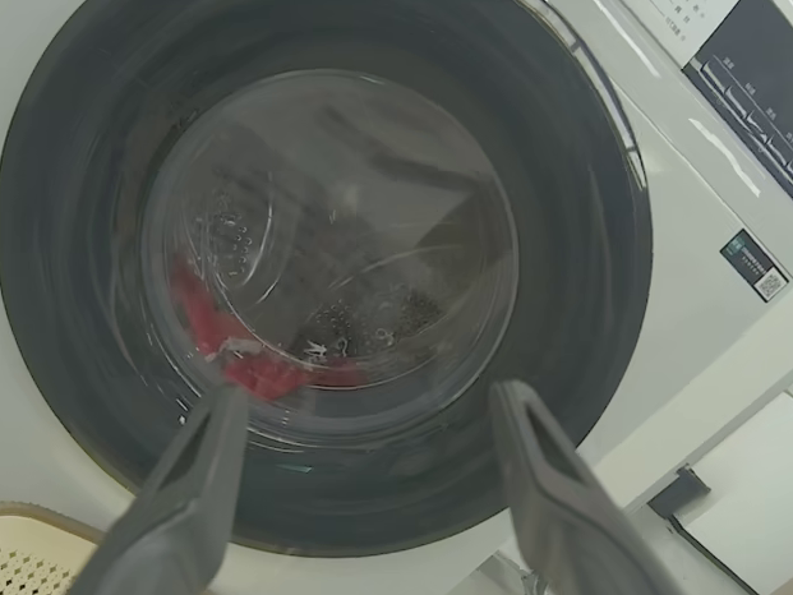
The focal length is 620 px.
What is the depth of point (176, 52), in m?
0.339
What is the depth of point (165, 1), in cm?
31.8
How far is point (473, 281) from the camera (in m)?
0.404
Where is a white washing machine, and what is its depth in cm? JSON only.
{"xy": [376, 133], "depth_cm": 37.5}
